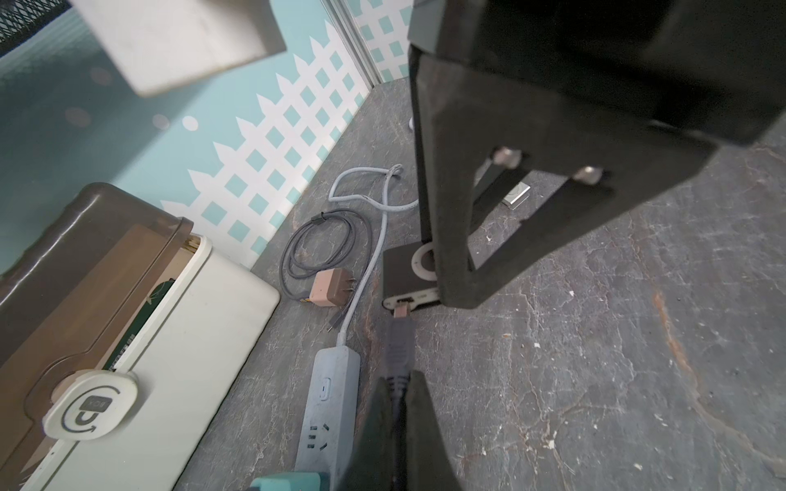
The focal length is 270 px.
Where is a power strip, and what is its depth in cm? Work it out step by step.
Pixel: (331, 404)
Opposite edges: (305, 411), (354, 420)
Size in the image = sqrt((354 - 305)^2 + (420 - 411)^2) = 50 px
Real size ≈ 4.9 cm
Distance = focal length * real size / size in the image = 270 * 4.9 / 50 = 26.5 cm
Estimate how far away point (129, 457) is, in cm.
27.4
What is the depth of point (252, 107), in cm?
51.5
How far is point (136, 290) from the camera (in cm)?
26.8
